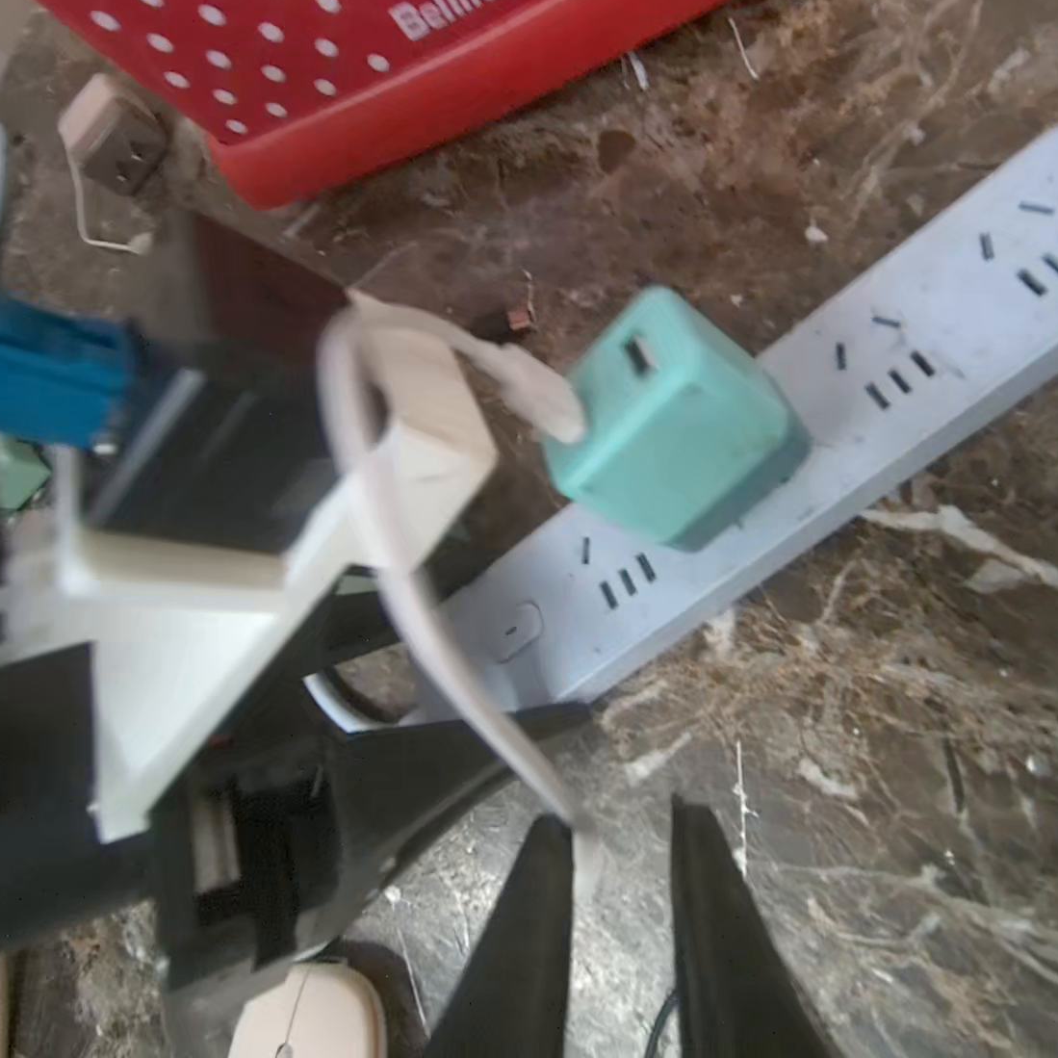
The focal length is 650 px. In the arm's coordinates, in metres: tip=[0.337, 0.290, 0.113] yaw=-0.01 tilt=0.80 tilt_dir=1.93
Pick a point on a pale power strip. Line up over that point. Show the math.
Pale power strip: at (989, 301)
Going straight down, the gripper lands at: (744, 761)
Error right in the picture ≈ 0.070 m
Error up in the picture ≈ 0.105 m
Picture right, in the arm's axes = (cos(yaw), sin(yaw)) = (cos(-0.01), sin(-0.01)) = (1.000, -0.010)
Picture up, in the arm's axes = (-sin(yaw), cos(yaw)) = (0.010, 1.000)
Move = error right × picture right + error up × picture up = 0.070 × (1.000, -0.010) + 0.105 × (0.010, 1.000) = (0.071, 0.104) m
Target = tip + move = (0.337, 0.290) + (0.071, 0.104) = (0.408, 0.394) m
Length of the move = √(0.071² + 0.104²) = 0.126 m
Lined up before moving (within 0.02 m)? 0.126 ≥ 0.02, so no
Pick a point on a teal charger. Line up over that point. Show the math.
Teal charger: at (669, 422)
Going straight down, the gripper lands at: (744, 761)
Error right in the picture ≈ 0.003 m
Error up in the picture ≈ 0.066 m
Picture right, in the arm's axes = (cos(yaw), sin(yaw)) = (cos(-0.01), sin(-0.01)) = (1.000, -0.010)
Picture up, in the arm's axes = (-sin(yaw), cos(yaw)) = (0.010, 1.000)
Move = error right × picture right + error up × picture up = 0.003 × (1.000, -0.010) + 0.066 × (0.010, 1.000) = (0.004, 0.066) m
Target = tip + move = (0.337, 0.290) + (0.004, 0.066) = (0.341, 0.356) m
Length of the move = √(0.004² + 0.066²) = 0.066 m
Lined up before moving (within 0.02 m)? 0.066 ≥ 0.02, so no
